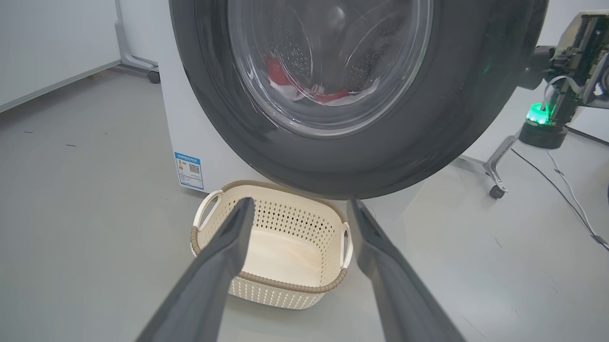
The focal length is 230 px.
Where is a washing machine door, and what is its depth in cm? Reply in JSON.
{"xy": [452, 118], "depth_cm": 26.5}
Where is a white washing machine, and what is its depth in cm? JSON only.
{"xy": [191, 118], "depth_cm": 50.9}
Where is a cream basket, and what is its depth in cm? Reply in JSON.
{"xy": [266, 285], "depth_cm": 38.4}
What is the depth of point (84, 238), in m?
0.517
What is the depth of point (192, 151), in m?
0.568
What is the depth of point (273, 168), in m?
0.429
